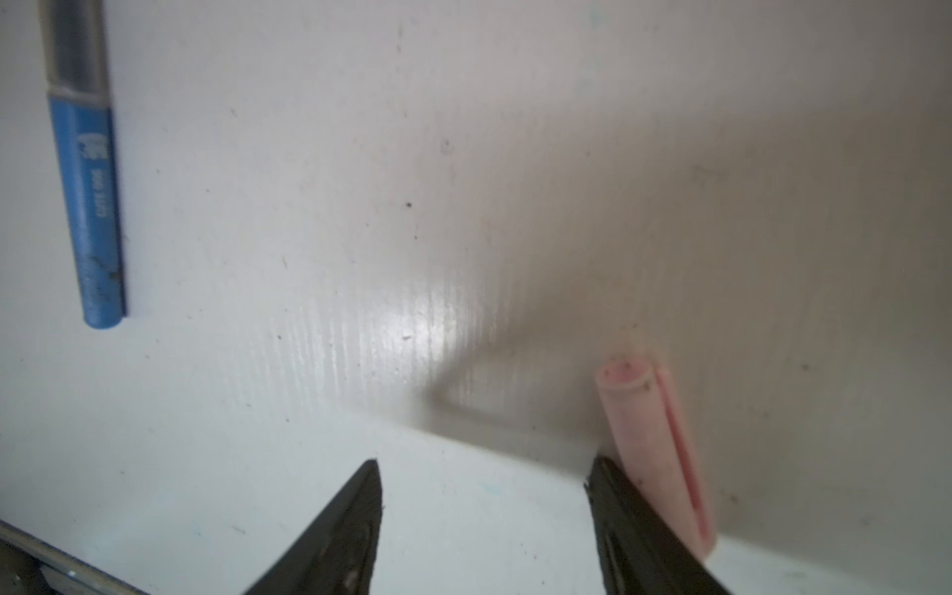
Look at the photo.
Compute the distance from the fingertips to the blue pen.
6.0 inches

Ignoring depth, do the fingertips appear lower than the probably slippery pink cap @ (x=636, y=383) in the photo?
yes

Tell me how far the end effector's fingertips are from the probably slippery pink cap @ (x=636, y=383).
1.9 inches

